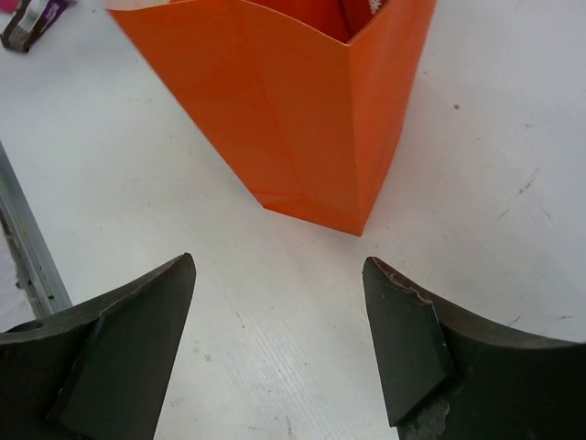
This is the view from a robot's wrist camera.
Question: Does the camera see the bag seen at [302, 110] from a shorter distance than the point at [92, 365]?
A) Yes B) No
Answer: B)

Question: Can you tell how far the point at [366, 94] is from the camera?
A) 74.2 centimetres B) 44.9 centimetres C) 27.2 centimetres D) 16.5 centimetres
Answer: D)

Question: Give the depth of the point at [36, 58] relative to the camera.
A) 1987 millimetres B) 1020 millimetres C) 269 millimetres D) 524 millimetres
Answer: D)

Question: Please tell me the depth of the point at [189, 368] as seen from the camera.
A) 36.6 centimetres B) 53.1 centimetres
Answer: A)

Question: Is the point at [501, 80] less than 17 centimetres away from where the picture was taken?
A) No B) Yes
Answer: A)

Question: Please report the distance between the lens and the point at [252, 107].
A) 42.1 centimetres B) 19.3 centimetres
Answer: B)

